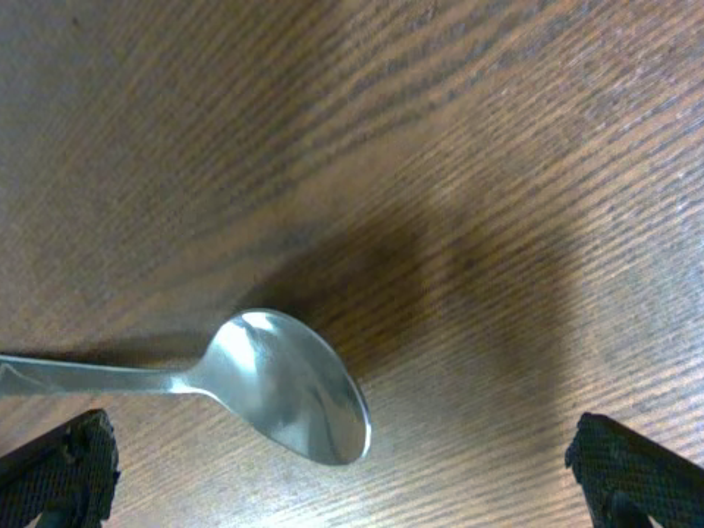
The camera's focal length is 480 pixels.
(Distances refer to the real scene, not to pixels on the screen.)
Input: How far off is pixel x=66, y=387 from pixel x=585, y=452? Tell me briefly.
Output: Looks like 17.6 cm.
Input: Pixel x=390, y=343 nearer to the lens than pixel x=646, y=357?
Output: No.
Input: Pixel x=119, y=307: how much farther than pixel x=585, y=452? Tell me briefly.
Output: My estimate is 6.5 cm.
